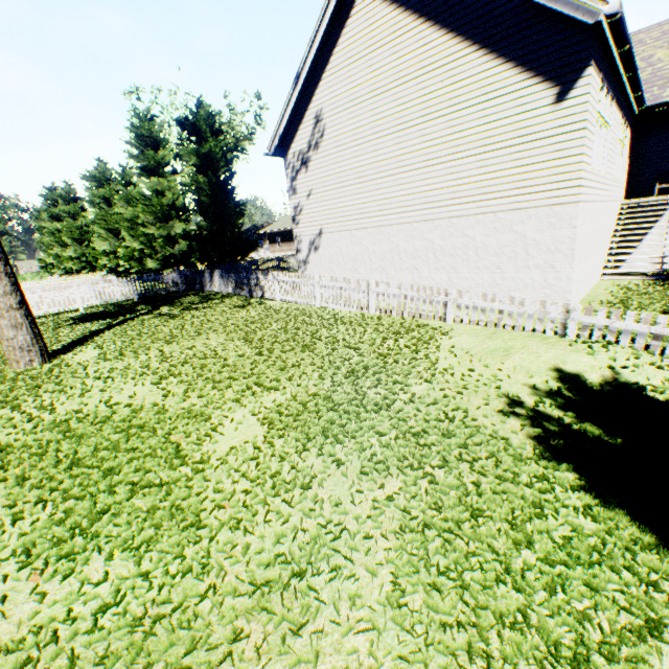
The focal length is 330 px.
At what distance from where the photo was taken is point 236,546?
299cm

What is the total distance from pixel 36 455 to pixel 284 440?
3314 millimetres

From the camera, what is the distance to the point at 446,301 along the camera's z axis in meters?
8.59

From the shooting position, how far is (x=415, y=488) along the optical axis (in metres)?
3.38

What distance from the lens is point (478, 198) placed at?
9.16 m

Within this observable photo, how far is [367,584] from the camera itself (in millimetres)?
2611

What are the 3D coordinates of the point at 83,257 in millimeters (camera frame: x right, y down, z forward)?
(-30767, -9403, 40938)

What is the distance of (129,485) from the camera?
3799 millimetres

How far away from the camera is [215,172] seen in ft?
78.1

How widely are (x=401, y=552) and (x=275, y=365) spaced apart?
4.64 meters

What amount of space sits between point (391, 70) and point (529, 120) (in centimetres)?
440

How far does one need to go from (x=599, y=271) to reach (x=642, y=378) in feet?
27.8

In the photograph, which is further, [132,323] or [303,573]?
[132,323]

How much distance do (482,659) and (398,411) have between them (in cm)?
279

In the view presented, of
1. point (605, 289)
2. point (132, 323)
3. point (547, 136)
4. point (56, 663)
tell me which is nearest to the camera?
point (56, 663)

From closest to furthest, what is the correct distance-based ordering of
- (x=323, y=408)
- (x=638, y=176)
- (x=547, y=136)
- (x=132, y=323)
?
(x=323, y=408) → (x=547, y=136) → (x=132, y=323) → (x=638, y=176)

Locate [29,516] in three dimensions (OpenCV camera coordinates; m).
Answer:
(-3.18, 1.90, 3.49)

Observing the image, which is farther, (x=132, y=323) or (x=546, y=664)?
(x=132, y=323)

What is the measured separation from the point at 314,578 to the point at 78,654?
1636 mm

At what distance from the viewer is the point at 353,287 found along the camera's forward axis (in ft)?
35.7

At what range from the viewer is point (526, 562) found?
105 inches

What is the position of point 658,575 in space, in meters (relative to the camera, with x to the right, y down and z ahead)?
(2.48, 1.84, 2.56)

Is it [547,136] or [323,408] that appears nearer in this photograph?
[323,408]
